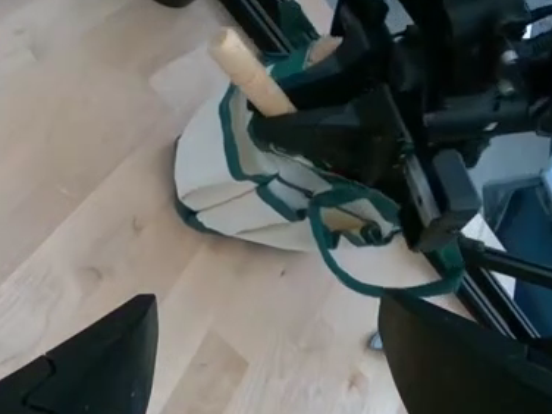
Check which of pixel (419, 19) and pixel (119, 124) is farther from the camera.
pixel (119, 124)

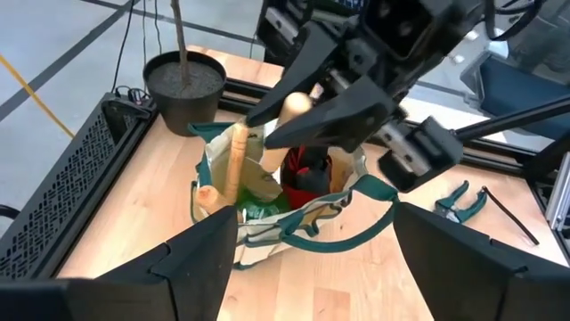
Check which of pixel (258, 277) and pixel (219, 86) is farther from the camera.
pixel (219, 86)

